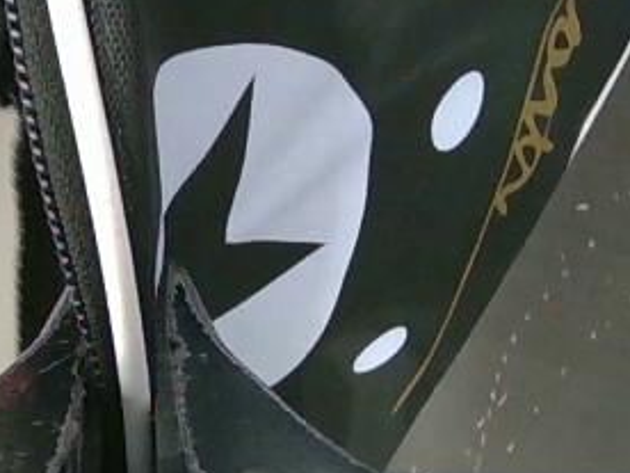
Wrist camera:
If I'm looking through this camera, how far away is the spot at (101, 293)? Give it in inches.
Looks like 4 inches.
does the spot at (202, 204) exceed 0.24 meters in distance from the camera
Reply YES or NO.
NO
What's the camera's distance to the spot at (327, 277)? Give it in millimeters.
189 millimeters or so.
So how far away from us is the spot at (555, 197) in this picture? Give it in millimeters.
The camera is 292 millimeters from the spot at (555, 197).
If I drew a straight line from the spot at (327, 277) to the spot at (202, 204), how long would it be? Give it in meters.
Approximately 0.05 meters.
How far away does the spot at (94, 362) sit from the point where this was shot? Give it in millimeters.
99 millimeters or so.
